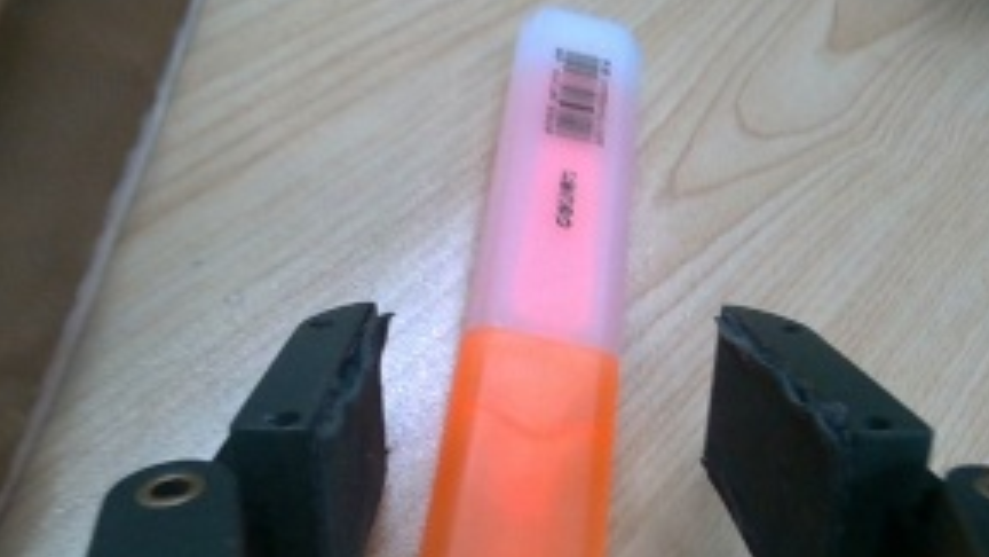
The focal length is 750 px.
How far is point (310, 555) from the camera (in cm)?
7.5
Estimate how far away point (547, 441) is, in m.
0.103
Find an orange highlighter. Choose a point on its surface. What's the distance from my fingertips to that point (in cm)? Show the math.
Where the fingertips would meet: at (534, 342), depth ≈ 10.8 cm
Orange highlighter: at (547, 324), depth ≈ 11.2 cm
Ahead = object depth − fingertip depth = 11.2 − 10.8 = 0.4 cm
Right of the fingertips ≈ 0.2 cm
Down from the fingertips ≈ -0.3 cm
Straight-line distance = √(ahead² + right² + down²) = √(0.4² + 0.2² + (-0.3)²) = 0.5 cm
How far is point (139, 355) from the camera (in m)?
0.116
